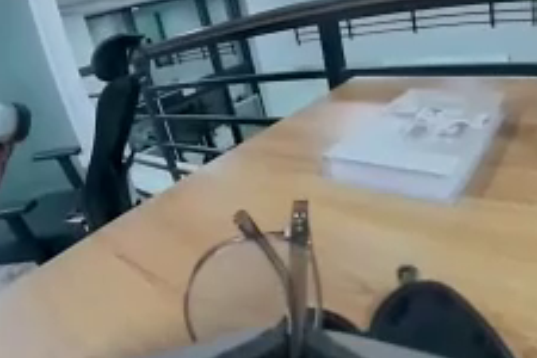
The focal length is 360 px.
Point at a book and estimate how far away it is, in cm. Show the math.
Location: (423, 149)
Opposite edges: (332, 145), (488, 145)
Apparent size = 488 - 332 = 156 px
Actual size ~ 19.9 cm
Distance from the camera = focal length * actual size / apparent size = 360 * 19.9 / 156 = 45.9 cm
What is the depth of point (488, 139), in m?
0.455
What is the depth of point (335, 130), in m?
0.641
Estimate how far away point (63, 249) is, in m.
1.194
